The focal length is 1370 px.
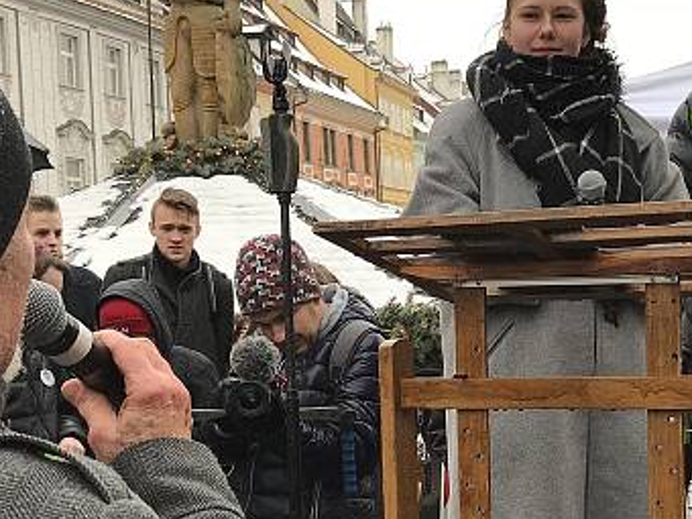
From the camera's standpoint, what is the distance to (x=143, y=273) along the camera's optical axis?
581cm

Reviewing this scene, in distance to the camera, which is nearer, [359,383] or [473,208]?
[473,208]

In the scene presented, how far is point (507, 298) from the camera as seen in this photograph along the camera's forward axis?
2711 millimetres

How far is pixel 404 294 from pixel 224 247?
1630 mm

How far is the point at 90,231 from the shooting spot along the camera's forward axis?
12876 mm

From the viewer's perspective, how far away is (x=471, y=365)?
264cm

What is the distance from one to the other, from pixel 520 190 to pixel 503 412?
1.56 feet

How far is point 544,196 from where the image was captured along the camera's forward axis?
9.43ft

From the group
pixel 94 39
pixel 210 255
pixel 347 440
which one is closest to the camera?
pixel 347 440

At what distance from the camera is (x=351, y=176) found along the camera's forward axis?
4471cm

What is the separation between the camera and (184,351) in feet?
14.7

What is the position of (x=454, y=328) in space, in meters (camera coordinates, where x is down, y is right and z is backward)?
(0.14, 0.21, -2.70)

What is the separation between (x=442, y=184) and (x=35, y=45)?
30.1 meters

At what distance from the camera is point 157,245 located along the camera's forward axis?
18.9 feet

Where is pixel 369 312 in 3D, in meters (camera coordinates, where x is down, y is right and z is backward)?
(0.18, 0.08, -4.66)

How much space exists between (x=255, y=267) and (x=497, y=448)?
166cm

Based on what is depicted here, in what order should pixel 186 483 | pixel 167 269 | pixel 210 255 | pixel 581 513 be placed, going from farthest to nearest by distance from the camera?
pixel 210 255
pixel 167 269
pixel 581 513
pixel 186 483

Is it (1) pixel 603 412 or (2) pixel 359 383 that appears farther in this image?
(2) pixel 359 383

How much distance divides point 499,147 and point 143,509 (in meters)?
1.88

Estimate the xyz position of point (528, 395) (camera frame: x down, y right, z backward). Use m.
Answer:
(0.24, 0.32, -2.40)

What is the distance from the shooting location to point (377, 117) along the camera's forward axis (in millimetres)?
44329

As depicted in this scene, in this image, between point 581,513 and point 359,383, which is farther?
point 359,383

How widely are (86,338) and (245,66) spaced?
546 inches
